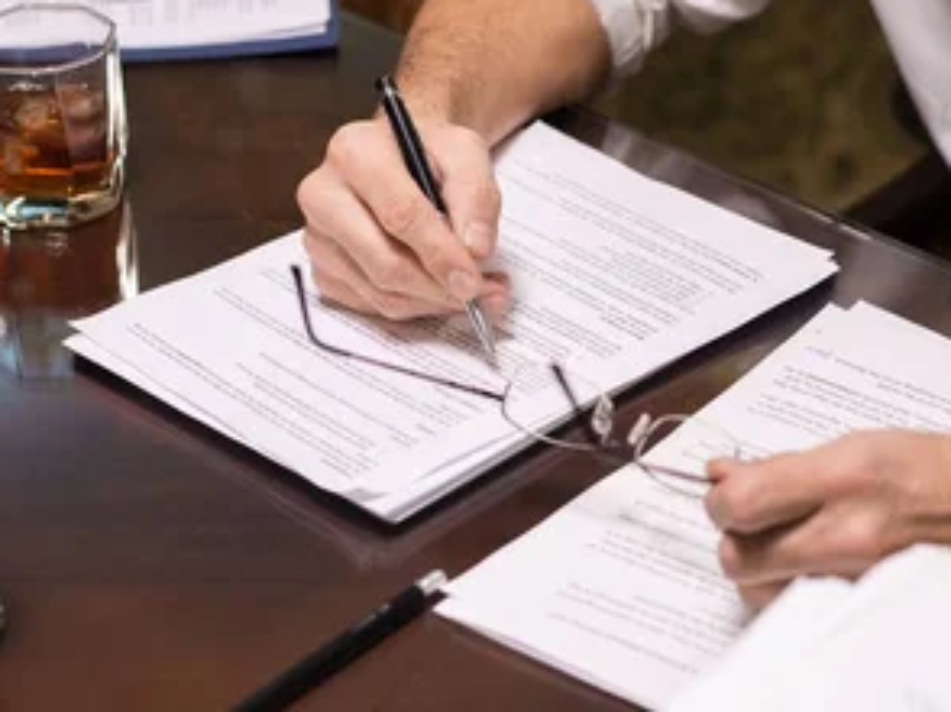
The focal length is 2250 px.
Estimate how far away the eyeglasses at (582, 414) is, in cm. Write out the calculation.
Edge pixels: (296, 301), (709, 476)
True size ≈ 22.3 cm
Size in pixels = √((709 − 296)² + (476 − 301)²) = 449 px
Distance from the camera = focal length × true size ÷ size in pixels = 2250 × 22.3 ÷ 449 = 111.7 cm
